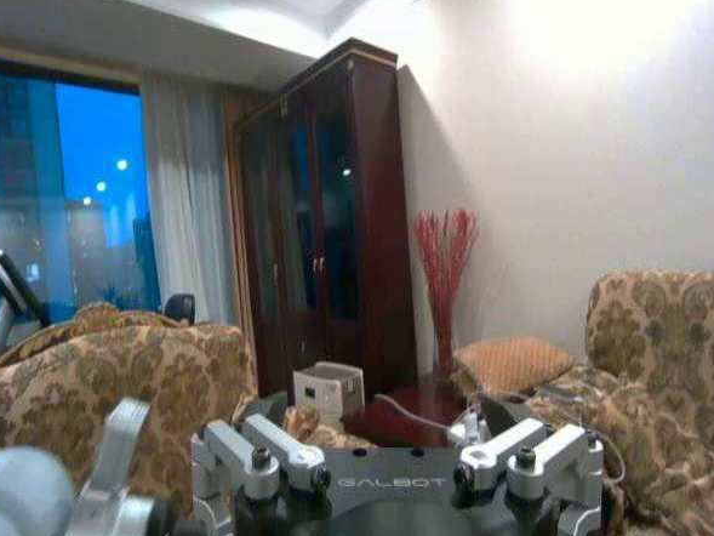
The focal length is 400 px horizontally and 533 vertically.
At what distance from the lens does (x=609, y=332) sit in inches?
59.76

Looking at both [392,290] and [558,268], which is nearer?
[558,268]

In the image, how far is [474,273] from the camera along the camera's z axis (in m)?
2.288

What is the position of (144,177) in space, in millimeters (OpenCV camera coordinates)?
(-1704, -545, 3171)

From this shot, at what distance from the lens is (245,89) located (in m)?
3.644

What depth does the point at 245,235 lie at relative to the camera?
344.1 cm

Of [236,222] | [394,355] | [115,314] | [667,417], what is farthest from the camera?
[236,222]

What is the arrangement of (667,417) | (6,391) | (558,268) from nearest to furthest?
1. (6,391)
2. (667,417)
3. (558,268)

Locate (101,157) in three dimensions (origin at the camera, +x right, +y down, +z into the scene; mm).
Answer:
(-1941, -632, 2993)

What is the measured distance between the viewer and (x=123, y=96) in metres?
3.111

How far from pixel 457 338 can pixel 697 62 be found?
1.454 metres

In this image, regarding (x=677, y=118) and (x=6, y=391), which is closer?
(x=6, y=391)

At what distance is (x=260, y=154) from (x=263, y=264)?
668 mm

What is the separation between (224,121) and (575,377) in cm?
313.3

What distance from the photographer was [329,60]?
8.128 feet

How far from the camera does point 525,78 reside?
78.84 inches

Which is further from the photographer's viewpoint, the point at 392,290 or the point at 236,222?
the point at 236,222

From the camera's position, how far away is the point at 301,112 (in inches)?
107.30

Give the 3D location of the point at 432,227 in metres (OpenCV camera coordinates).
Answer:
(0.430, -0.175, 2.250)

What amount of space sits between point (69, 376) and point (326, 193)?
5.553 ft

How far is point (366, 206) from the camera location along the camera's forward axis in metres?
2.365

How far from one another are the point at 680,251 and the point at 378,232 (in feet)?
4.786

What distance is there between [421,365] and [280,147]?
5.140 ft
